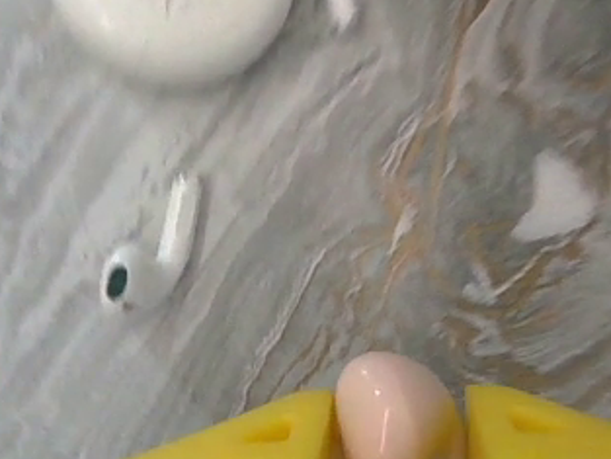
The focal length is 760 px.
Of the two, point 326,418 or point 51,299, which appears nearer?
point 326,418

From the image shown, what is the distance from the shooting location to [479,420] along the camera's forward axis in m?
0.082

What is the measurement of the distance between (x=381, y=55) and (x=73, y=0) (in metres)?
0.066

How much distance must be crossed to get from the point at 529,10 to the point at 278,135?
0.222 ft

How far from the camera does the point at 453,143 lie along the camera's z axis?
0.173m

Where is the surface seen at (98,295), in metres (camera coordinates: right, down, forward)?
(-0.042, 0.013, 0.167)

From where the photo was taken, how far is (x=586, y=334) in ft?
0.573

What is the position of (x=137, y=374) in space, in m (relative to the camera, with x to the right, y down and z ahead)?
(-0.034, 0.029, 0.167)

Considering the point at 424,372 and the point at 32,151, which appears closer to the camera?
the point at 424,372

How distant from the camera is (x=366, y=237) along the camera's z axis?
0.171 m

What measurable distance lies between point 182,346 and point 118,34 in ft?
0.216

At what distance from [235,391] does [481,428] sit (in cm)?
9.5

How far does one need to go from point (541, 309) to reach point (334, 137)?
62 millimetres

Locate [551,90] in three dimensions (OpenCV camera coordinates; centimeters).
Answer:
(5.9, -3.3, 17.5)

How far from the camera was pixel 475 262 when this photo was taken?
173 millimetres

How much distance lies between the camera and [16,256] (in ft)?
0.544

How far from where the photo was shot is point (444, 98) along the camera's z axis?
0.173 meters

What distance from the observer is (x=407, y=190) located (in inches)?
6.77

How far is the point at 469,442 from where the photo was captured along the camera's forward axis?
0.089m

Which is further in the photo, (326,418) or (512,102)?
(512,102)
